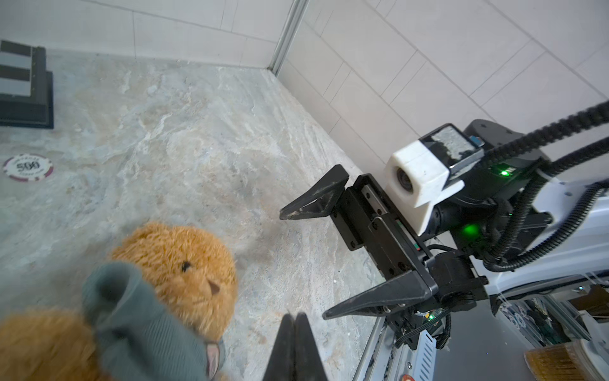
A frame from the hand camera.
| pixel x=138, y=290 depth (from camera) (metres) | 0.143 |
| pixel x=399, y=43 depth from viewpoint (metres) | 0.586 |
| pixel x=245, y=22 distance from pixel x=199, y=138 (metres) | 0.417 |
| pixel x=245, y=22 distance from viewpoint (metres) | 0.617 |
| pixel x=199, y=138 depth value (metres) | 0.431 |
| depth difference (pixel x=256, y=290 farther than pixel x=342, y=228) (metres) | 0.072 |
